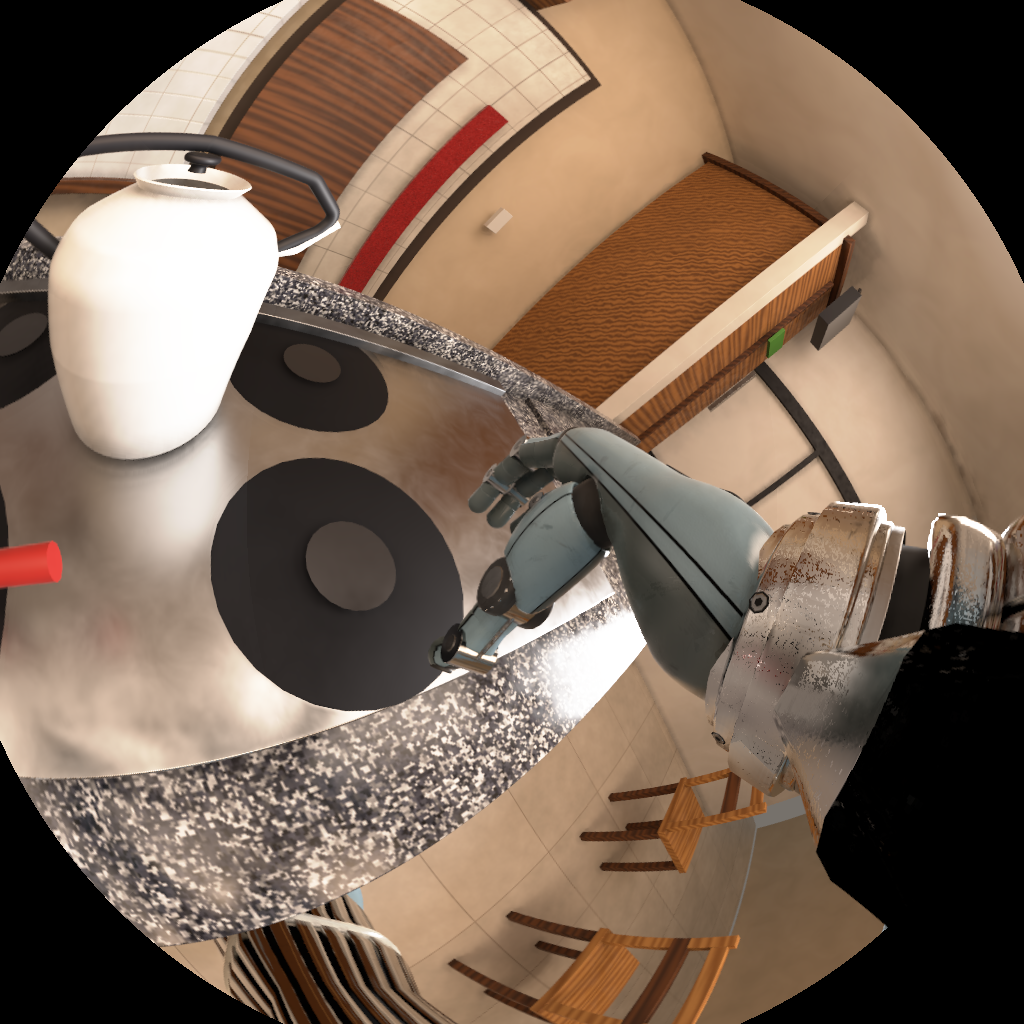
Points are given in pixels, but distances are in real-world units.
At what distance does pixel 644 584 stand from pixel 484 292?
208.1 centimetres

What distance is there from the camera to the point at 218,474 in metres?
0.223

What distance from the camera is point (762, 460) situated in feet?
5.926

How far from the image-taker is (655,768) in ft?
5.801

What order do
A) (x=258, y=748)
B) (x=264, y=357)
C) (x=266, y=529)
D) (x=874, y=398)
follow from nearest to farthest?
(x=258, y=748) → (x=266, y=529) → (x=264, y=357) → (x=874, y=398)

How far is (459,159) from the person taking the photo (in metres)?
0.811

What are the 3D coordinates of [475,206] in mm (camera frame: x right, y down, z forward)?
(-176, -1477, 1155)

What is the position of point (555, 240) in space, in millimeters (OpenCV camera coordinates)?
(251, -1565, 1498)

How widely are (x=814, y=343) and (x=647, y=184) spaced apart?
1.402 m

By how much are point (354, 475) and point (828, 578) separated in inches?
15.16

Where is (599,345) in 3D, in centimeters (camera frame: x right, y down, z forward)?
(46.8, -89.0, 161.5)

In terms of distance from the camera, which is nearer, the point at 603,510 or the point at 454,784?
the point at 603,510

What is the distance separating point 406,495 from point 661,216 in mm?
2173

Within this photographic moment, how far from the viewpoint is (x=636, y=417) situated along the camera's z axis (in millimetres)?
1587

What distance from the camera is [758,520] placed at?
6.2 centimetres

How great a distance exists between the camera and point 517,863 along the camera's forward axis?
861 mm

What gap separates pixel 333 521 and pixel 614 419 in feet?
4.733

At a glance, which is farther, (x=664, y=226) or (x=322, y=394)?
(x=664, y=226)

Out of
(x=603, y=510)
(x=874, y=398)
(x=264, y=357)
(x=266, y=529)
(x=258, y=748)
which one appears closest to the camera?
(x=603, y=510)

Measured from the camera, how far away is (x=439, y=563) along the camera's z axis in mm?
364

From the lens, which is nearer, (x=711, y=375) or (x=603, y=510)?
(x=603, y=510)

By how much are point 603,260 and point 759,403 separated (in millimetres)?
1387

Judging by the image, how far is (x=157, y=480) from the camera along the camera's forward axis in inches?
6.75
